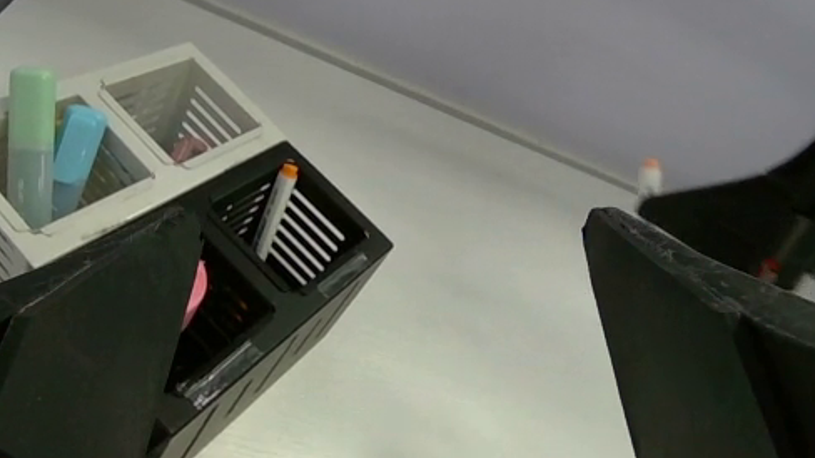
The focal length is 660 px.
fingers to the blue marker seen at (82, 131) how far
[A] 11.7 inches
[B] 20.5 inches
=> A
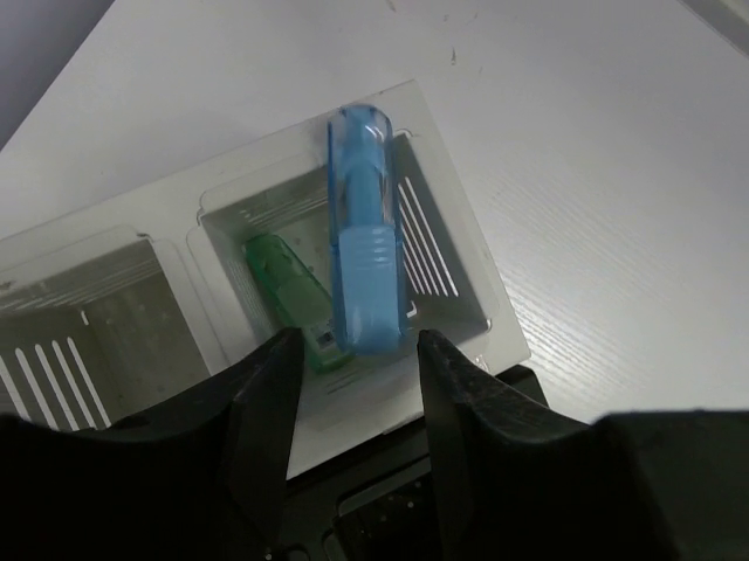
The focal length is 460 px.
fingers to the blue marker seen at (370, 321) how far
Report lengths in inches.
=> 0.6 inches
